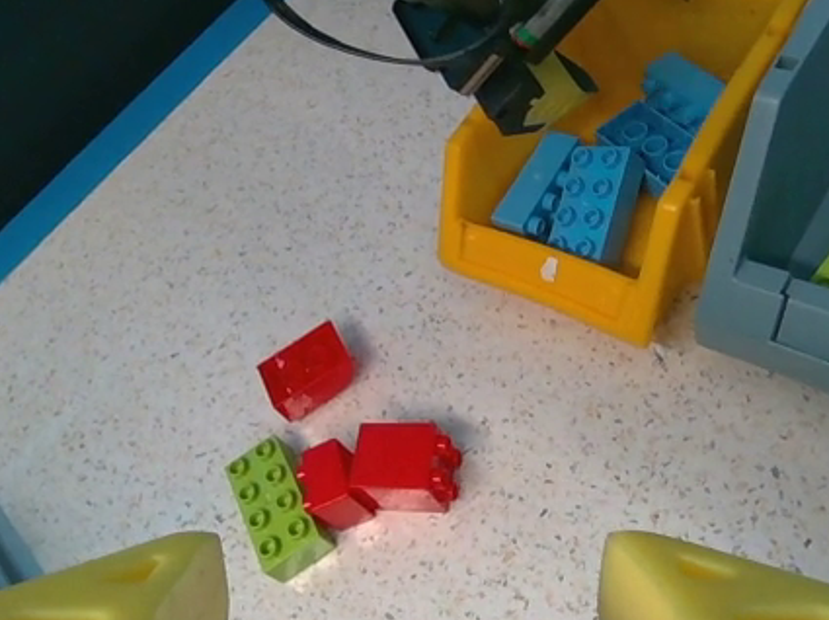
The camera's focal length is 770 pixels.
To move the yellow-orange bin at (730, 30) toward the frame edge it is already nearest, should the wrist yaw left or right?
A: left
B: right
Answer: A
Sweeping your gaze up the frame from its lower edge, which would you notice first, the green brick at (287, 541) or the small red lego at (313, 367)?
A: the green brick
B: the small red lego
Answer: A
